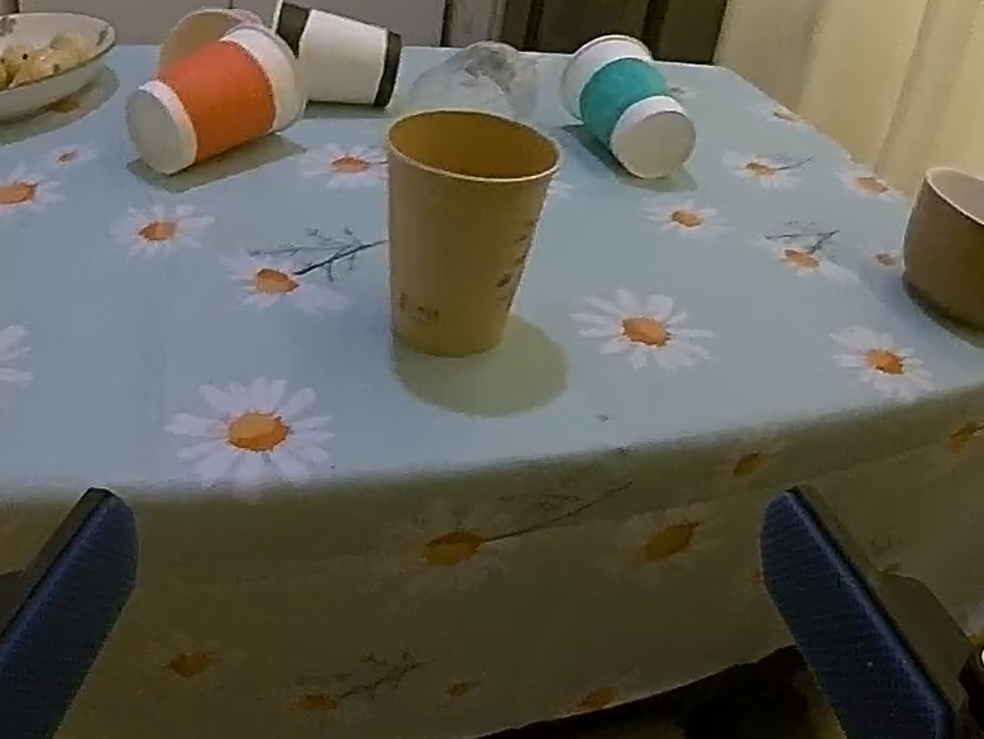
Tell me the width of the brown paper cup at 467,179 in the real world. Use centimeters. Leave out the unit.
5.7

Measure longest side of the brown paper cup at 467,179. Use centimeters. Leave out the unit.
10.4

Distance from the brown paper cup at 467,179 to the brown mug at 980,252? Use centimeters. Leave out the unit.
31.1

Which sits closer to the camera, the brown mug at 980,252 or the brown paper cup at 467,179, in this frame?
brown paper cup

